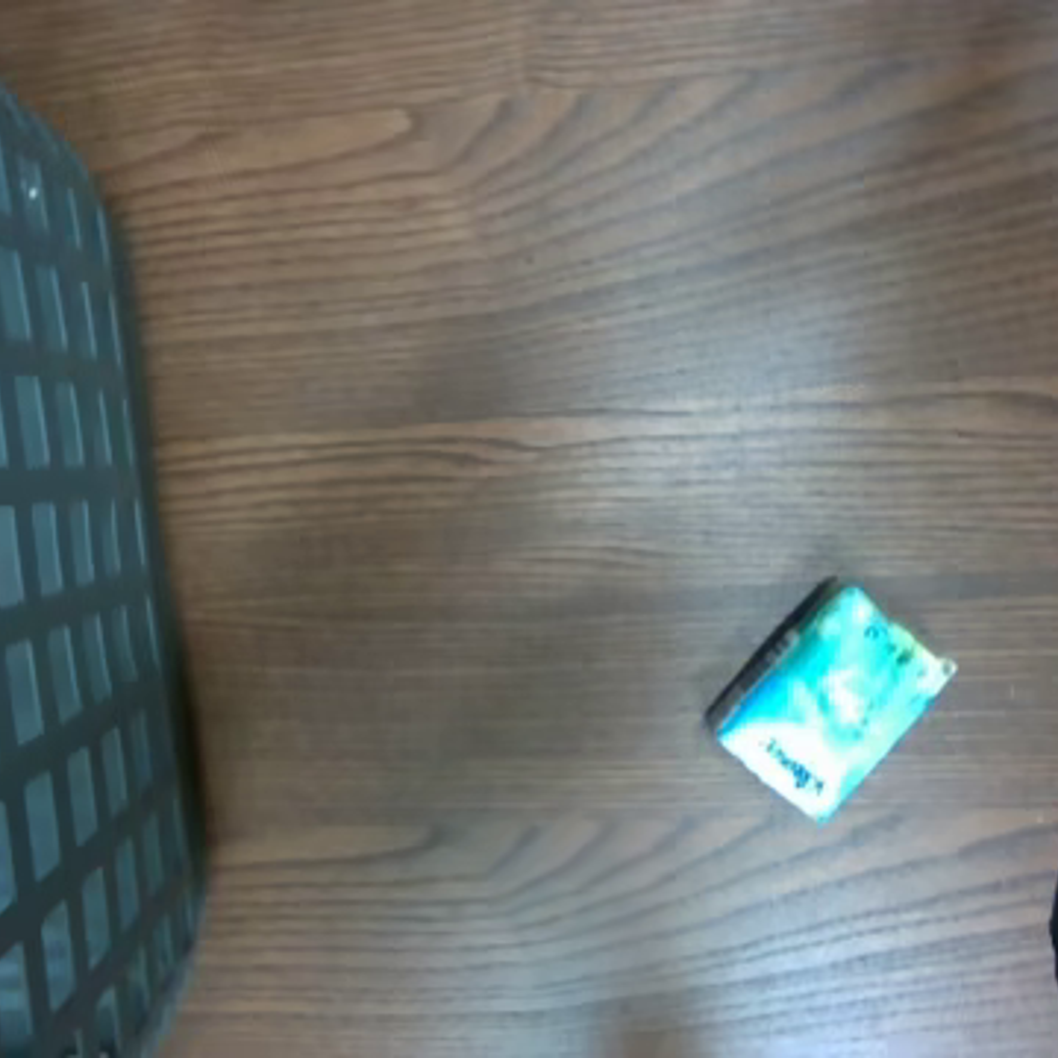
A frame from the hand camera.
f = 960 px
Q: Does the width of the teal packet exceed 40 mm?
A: yep
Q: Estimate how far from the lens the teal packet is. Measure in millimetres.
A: 335 mm
